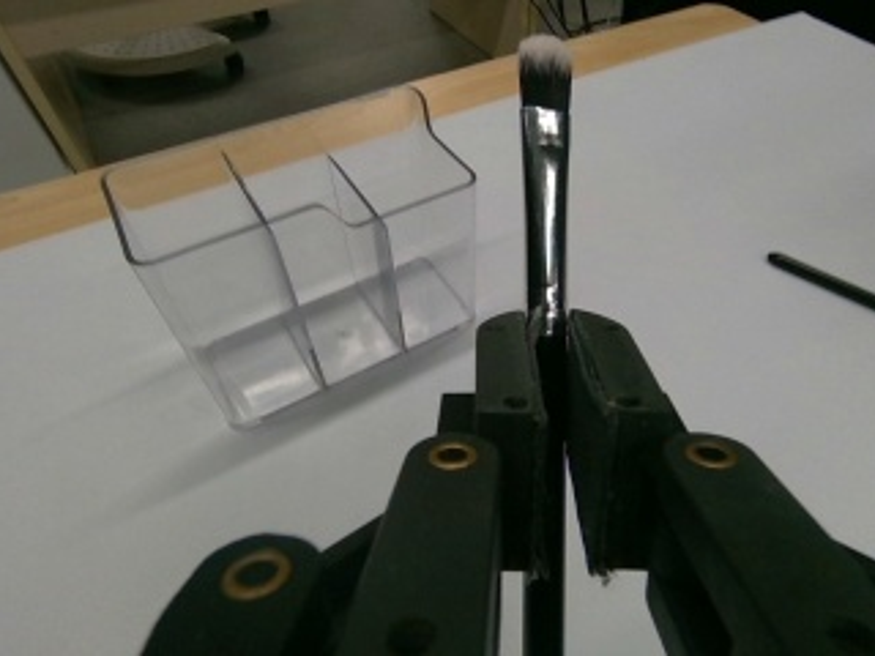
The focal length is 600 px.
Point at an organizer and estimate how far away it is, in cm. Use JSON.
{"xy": [299, 233], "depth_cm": 20.9}
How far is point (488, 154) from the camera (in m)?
0.402
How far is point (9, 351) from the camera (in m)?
0.288
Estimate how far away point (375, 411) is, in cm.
26.8
